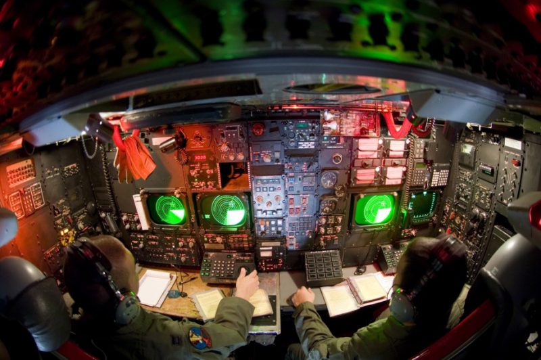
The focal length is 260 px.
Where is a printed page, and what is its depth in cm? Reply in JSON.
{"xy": [339, 300], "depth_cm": 98.1}
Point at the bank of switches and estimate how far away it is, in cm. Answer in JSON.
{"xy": [225, 266], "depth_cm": 107.1}
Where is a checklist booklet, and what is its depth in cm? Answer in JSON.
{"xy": [217, 296], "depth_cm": 100.2}
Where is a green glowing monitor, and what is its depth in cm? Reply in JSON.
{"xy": [223, 211], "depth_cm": 108.8}
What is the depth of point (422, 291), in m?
0.575
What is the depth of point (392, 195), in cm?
110.2
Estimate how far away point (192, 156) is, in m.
1.006
